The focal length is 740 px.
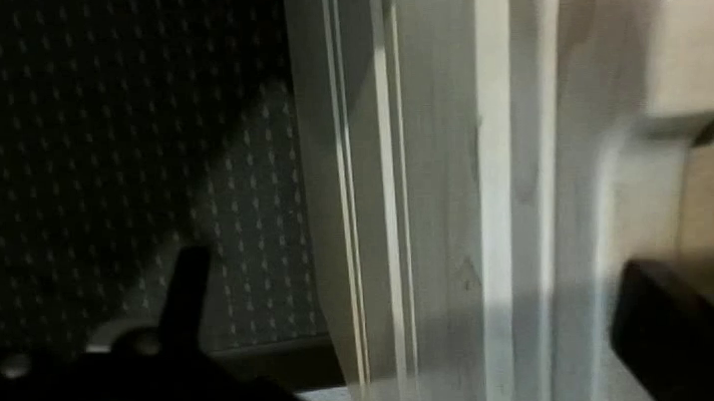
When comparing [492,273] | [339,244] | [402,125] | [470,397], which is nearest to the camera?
[492,273]

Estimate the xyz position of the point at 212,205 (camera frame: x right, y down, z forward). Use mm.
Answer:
(-178, 6, 889)

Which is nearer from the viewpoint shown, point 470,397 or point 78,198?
point 470,397

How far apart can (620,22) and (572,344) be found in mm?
81

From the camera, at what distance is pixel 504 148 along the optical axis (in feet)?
0.696

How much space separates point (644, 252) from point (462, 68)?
91 mm

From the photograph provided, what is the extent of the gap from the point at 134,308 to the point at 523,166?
31.64 inches

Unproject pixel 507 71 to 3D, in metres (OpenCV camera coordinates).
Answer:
(0.040, -0.035, 0.202)

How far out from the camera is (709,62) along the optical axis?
0.136 m

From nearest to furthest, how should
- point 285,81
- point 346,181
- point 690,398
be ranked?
point 690,398 → point 346,181 → point 285,81

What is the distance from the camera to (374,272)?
0.452m

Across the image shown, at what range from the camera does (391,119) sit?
0.346 metres

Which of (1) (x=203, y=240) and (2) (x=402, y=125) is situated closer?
(2) (x=402, y=125)

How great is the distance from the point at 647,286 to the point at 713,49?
4.9 centimetres

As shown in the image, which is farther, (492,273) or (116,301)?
(116,301)

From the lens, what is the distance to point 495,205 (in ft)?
0.739

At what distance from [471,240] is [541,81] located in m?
0.083

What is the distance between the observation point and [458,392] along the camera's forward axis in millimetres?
302

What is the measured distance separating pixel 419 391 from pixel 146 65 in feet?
1.882

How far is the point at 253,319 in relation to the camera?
953mm

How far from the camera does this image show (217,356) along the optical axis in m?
0.955

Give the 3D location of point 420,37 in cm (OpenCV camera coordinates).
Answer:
(2.3, -6.0, 27.5)

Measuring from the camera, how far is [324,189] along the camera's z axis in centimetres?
63.9
